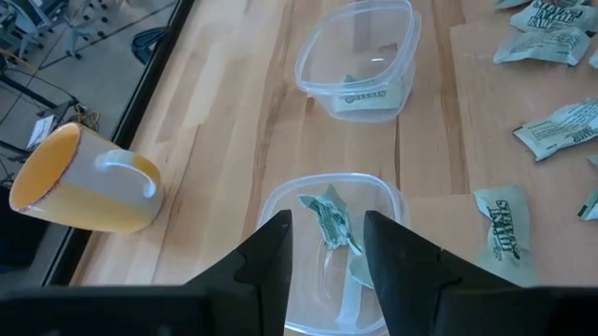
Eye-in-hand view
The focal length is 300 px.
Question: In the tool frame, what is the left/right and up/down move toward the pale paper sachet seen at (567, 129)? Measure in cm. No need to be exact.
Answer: Right by 14 cm, up by 2 cm

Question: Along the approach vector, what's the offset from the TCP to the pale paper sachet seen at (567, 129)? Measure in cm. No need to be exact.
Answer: Roughly 8 cm

